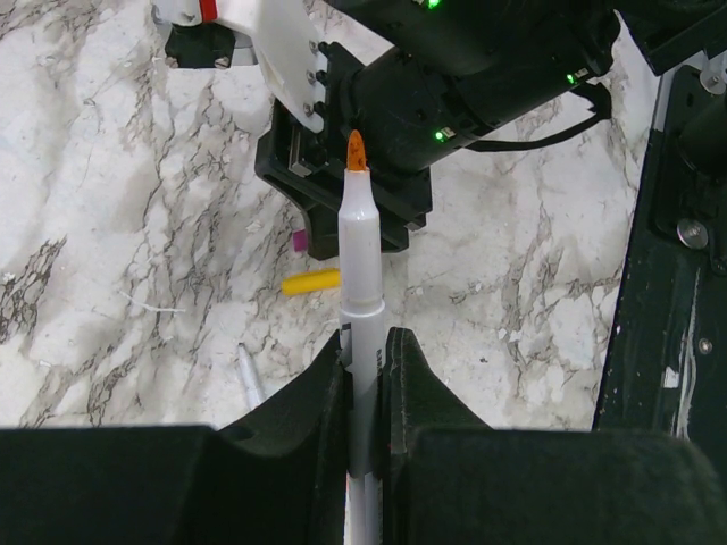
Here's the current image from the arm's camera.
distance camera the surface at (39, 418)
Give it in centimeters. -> 28.7
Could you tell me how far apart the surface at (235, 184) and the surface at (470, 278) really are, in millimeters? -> 182
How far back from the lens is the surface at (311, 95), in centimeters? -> 22.2
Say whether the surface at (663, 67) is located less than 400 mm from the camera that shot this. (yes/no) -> yes
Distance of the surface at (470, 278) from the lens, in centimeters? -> 36.0
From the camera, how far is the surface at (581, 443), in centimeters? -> 3.3
